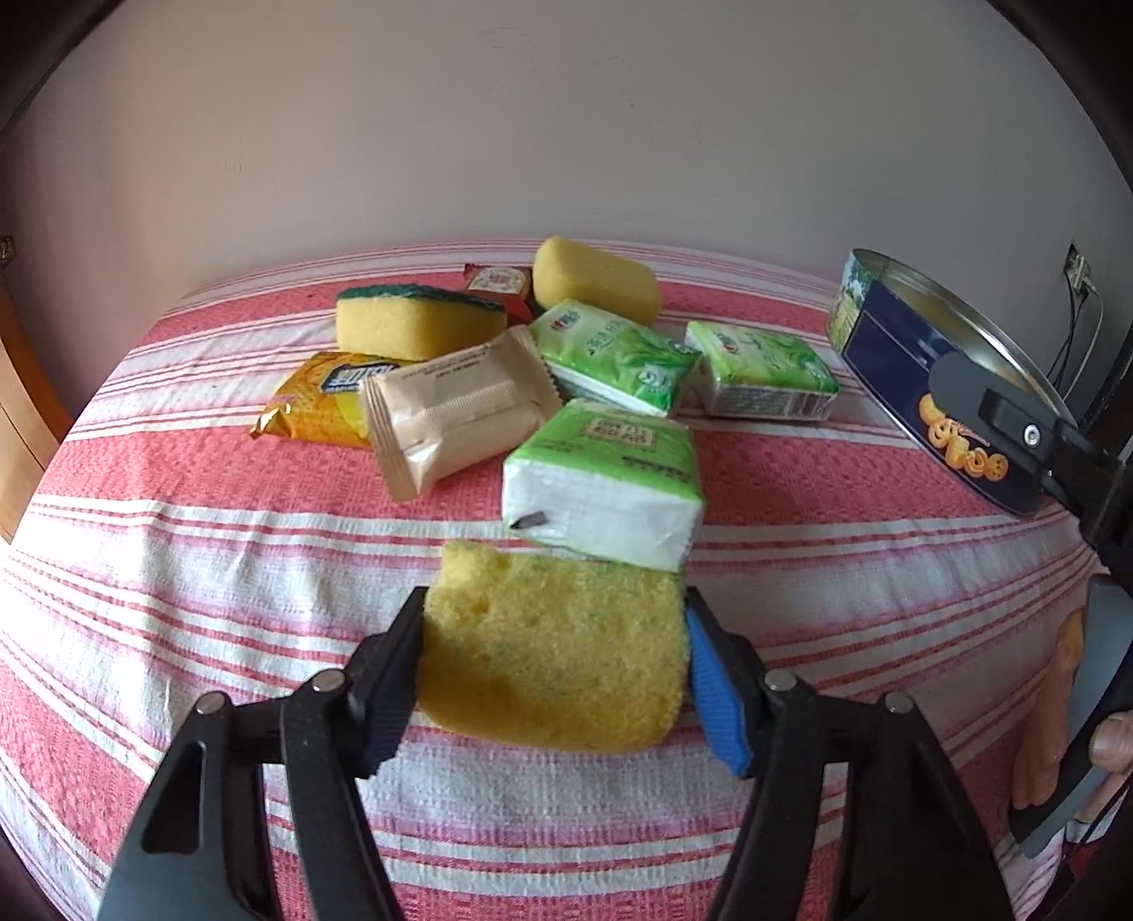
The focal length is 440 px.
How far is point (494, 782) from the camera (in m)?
0.09
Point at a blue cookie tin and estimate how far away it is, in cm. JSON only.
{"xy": [914, 369], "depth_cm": 18.4}
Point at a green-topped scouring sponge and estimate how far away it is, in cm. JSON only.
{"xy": [418, 323], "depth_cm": 14.4}
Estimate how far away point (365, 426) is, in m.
0.14
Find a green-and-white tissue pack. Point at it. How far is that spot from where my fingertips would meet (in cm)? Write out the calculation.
Where the fingertips would meet: pixel (558, 600), depth: about 13.1 cm
Green-and-white tissue pack: pixel (610, 482), depth: about 9.8 cm
Forward = object depth - fingertip depth = 9.8 - 13.1 = -3.3 cm
Right of the fingertips: about 1.2 cm
Down from the fingertips: about -3.6 cm
Total distance = sqrt(forward^2 + right^2 + down^2) = sqrt((-3.3)^2 + 1.2^2 + (-3.6)^2) = 5.0 cm
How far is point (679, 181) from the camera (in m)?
0.29
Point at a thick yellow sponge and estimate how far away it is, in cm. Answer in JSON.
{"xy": [595, 280], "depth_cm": 20.0}
